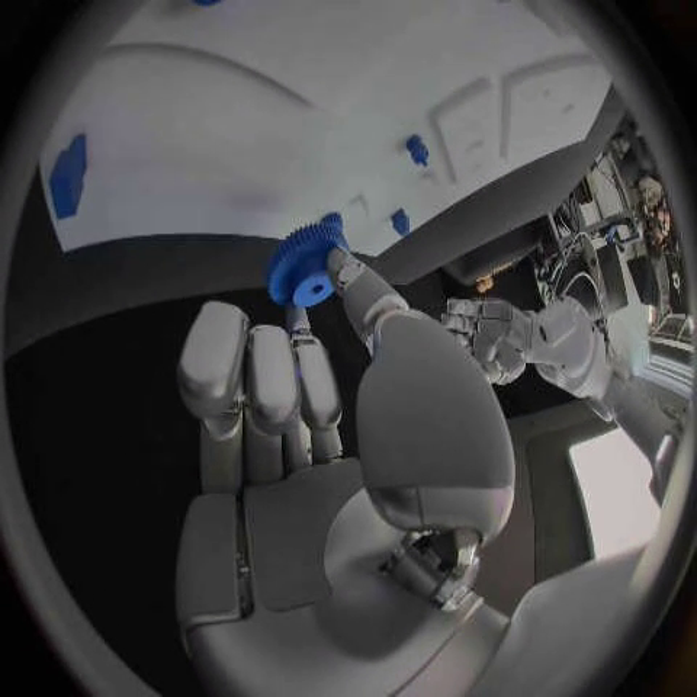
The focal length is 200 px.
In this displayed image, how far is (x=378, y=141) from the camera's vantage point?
0.367 feet

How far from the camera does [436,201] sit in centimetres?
20.9

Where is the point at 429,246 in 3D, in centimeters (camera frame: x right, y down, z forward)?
(19.1, -18.1, 38.7)

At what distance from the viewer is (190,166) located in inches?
2.91

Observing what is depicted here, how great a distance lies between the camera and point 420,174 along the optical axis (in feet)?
0.52

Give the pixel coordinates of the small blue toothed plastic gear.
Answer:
(307, 267)

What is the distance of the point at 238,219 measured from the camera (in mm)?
135

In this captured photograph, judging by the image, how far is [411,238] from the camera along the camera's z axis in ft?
1.04

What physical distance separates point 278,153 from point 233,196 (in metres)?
0.04

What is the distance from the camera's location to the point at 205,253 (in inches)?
6.05

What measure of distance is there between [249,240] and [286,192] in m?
0.06

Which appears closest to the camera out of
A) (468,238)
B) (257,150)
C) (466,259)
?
(257,150)

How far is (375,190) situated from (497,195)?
0.25 meters

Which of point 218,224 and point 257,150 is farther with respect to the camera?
point 218,224

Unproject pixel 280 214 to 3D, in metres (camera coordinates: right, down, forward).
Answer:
(-0.054, -0.095, 0.152)

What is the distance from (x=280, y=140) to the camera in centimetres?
9.0

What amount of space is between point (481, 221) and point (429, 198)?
0.24 metres

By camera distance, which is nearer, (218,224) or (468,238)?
(218,224)
